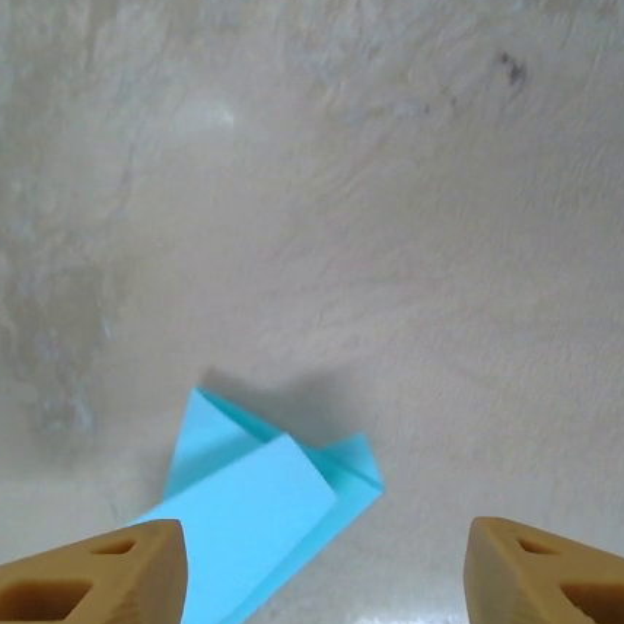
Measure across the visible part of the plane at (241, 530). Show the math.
Actual span: about 6.0 cm
Endpoints: (174, 457), (286, 579)
Span in pixels = sqrt((286 - 174)^2 + (579 - 457)^2) = 166 px
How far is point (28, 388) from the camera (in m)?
0.277
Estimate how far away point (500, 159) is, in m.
0.155
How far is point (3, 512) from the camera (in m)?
0.295
